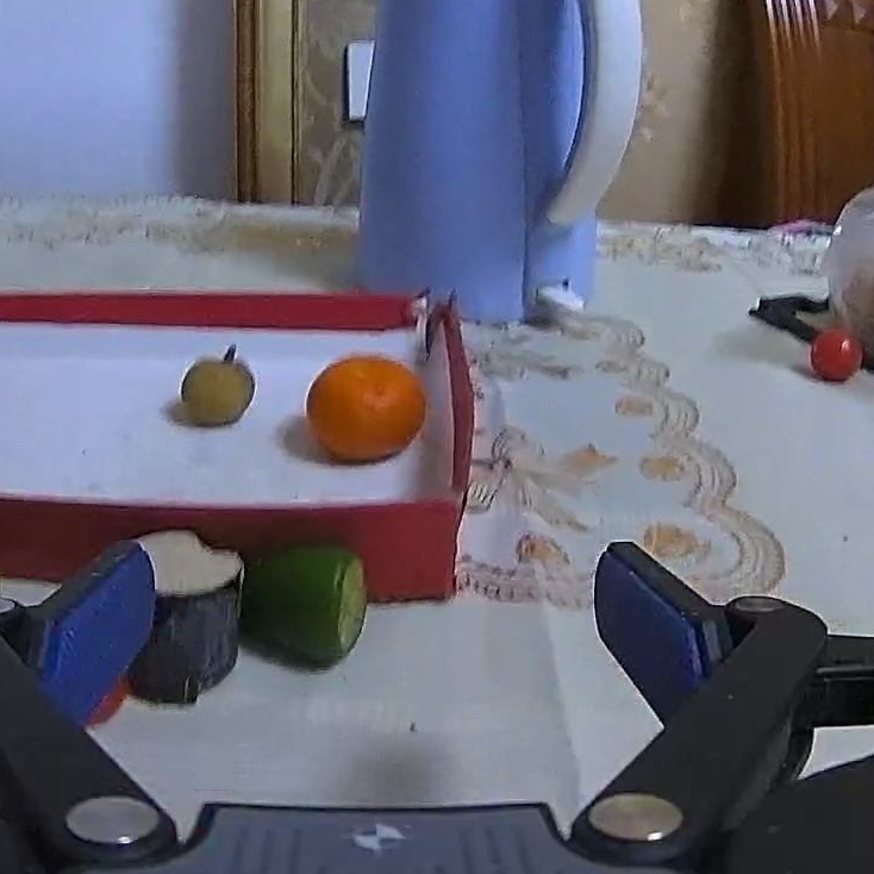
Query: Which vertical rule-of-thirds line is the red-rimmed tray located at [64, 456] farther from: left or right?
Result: right
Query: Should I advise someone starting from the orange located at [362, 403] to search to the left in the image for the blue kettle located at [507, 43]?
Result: no
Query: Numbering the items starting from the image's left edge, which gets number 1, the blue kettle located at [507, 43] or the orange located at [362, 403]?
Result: the orange
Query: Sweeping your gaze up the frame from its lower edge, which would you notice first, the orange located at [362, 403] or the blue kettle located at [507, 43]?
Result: the orange
